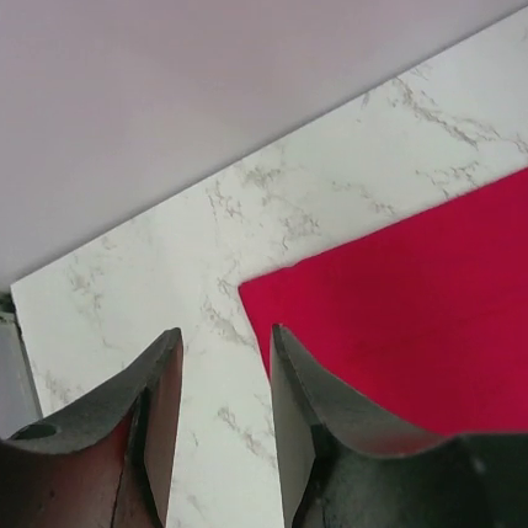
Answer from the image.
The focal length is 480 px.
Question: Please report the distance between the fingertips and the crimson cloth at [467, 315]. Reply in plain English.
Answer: Around 33.0 centimetres to the crimson cloth at [467, 315].

